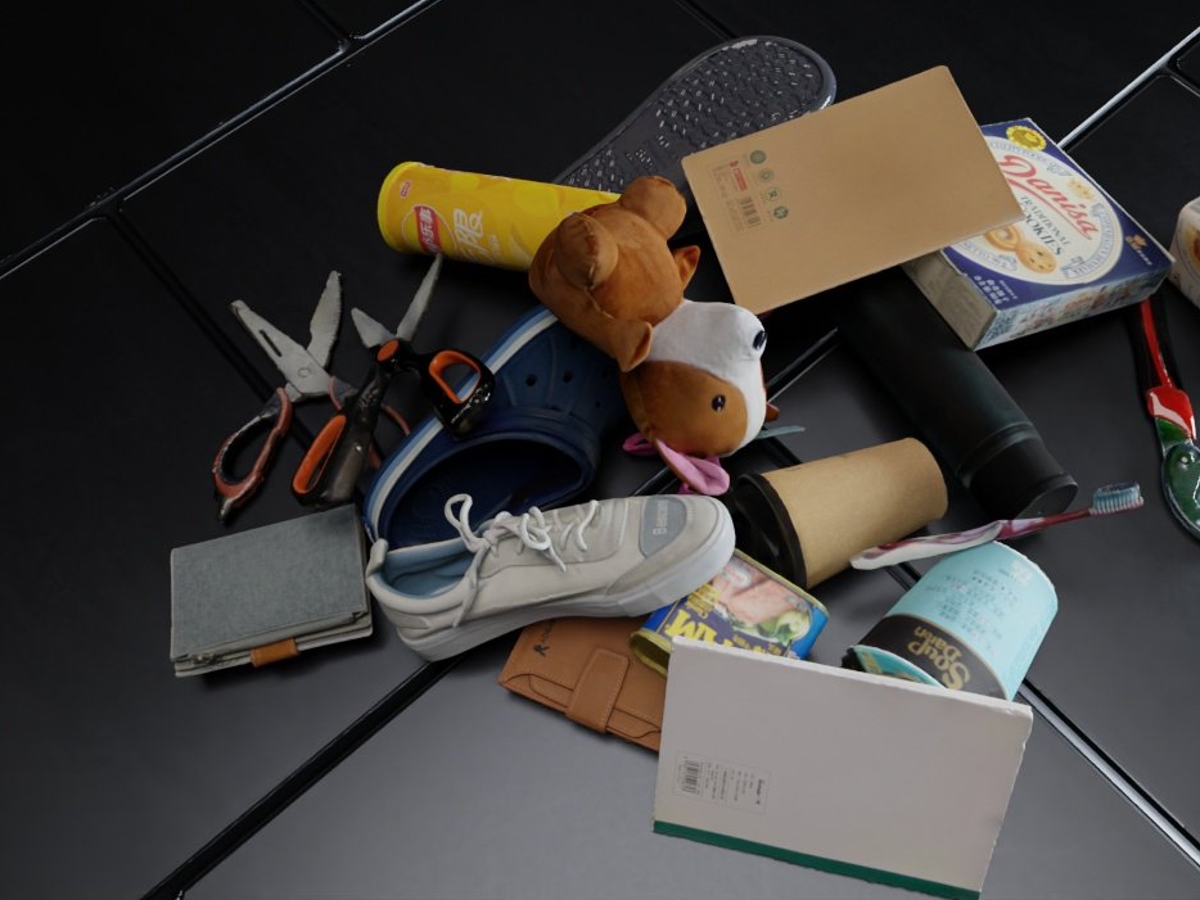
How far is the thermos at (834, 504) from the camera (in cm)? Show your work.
Opposite edges: (737, 541), (948, 493)
True size parallel to the image plane ≈ 14.7 cm
Size in pixels = √((948 - 737)² + (541 - 493)²) = 216 px
Focal length ≈ 1180 px
Distance = focal length × true size / size in pixels = 1180 × 14.7 / 216 = 80.3 cm
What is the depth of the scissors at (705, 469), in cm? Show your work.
Opposite edges: (625, 440), (802, 430)
True size parallel to the image plane ≈ 12.6 cm
Size in pixels = √((802 - 625)² + (440 - 430)²) = 177 px
Distance = focal length × true size / size in pixels = 1180 × 12.6 / 177 = 84.0 cm
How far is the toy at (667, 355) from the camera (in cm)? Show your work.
Opposite edges: (568, 216), (727, 489)
True size parallel to the image plane ≈ 20.6 cm
Size in pixels = √((727 - 568)² + (489 - 216)²) = 316 px
Distance = focal length × true size / size in pixels = 1180 × 20.6 / 316 = 76.9 cm
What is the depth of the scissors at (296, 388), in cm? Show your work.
Opposite edges: (336, 271), (223, 521)
True size parallel to the image plane ≈ 20.5 cm
Size in pixels = √((336 - 223)² + (521 - 271)²) = 274 px
Distance = focal length × true size / size in pixels = 1180 × 20.5 / 274 = 88.3 cm
